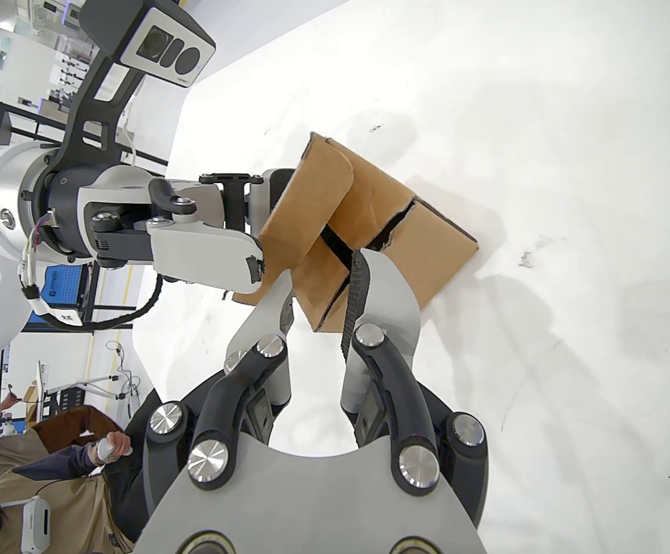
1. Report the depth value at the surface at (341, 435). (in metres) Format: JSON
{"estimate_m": 0.231}
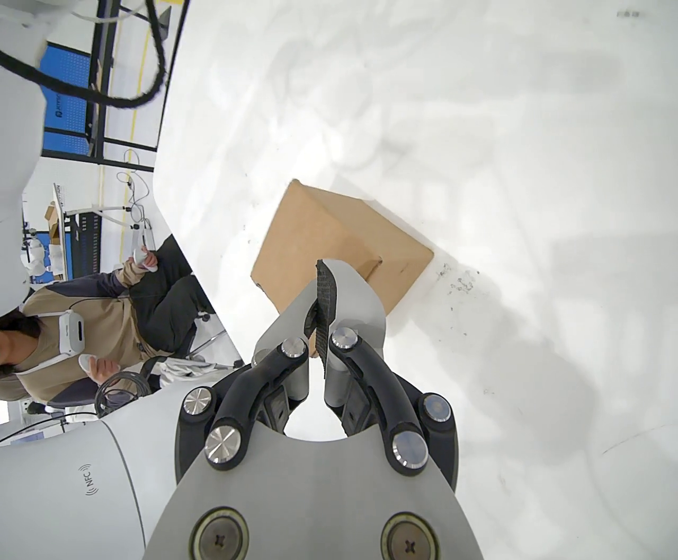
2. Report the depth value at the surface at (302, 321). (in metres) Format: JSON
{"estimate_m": 0.100}
